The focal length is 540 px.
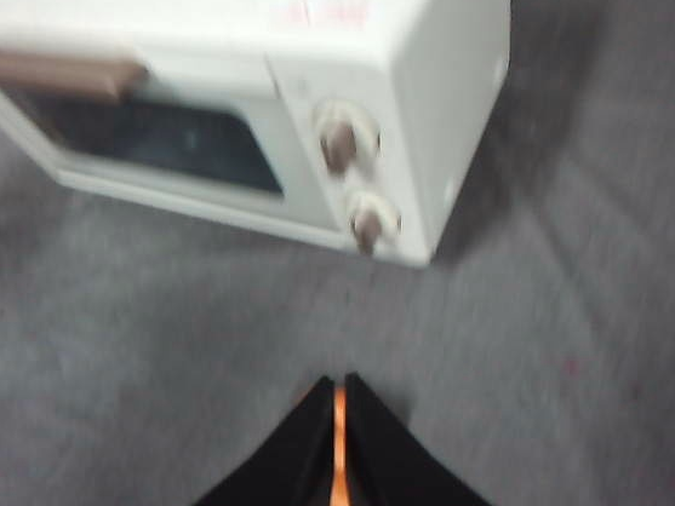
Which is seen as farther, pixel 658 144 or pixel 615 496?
pixel 658 144

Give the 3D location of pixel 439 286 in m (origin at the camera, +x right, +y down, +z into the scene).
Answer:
(0.073, 0.024, 0.394)

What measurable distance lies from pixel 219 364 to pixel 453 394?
17.0cm

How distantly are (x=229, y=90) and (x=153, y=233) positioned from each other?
23.4 cm

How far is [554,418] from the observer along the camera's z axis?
328mm

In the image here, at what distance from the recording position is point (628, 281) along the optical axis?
0.36 meters

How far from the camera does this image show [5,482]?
1.281 ft

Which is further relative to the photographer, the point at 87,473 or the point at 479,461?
the point at 87,473

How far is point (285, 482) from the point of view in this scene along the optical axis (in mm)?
78

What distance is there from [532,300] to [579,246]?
0.05 meters

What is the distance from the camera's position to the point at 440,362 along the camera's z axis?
36.3 centimetres

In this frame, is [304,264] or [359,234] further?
[304,264]

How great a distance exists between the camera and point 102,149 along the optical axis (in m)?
0.47

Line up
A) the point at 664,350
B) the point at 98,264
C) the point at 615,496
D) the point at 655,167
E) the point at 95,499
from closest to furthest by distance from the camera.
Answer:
the point at 615,496
the point at 664,350
the point at 95,499
the point at 655,167
the point at 98,264

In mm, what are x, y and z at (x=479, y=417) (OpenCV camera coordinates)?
(88, 102, 339)

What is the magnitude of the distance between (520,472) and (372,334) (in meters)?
0.13

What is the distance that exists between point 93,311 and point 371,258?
23.7 centimetres

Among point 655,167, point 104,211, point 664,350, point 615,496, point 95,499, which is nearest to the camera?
point 615,496

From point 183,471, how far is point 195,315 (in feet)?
0.39

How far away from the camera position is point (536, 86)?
472 millimetres

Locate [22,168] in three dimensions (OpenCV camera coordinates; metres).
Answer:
(-0.334, -0.089, 0.583)

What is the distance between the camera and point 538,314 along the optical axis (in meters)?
0.36

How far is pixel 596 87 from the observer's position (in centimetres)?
45.6
